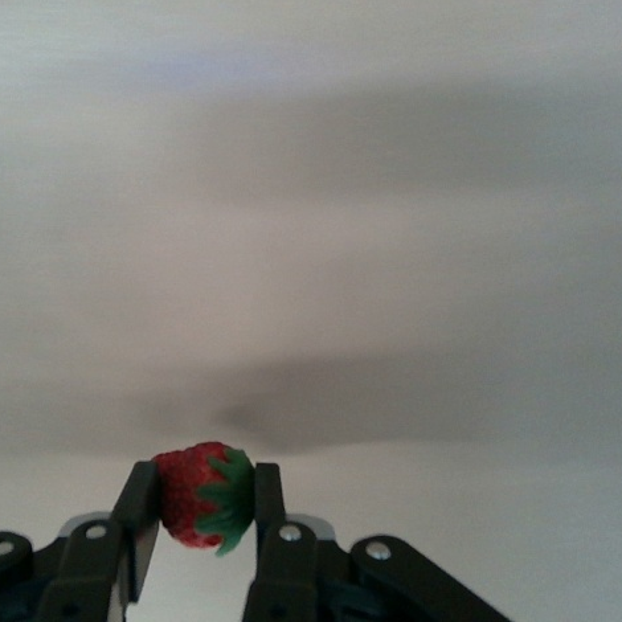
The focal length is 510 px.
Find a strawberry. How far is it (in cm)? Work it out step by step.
Location: (205, 477)
Opposite edges: (162, 506), (252, 492)
Size in pixels = sqrt((252 - 162)^2 + (506 - 492)^2) = 91 px
Real size: about 2.6 cm
Depth = focal length * real size / size in pixels = 510 * 2.6 / 91 = 14.6 cm
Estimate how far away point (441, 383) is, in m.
0.190
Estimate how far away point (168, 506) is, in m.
0.145
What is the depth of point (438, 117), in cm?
15.3
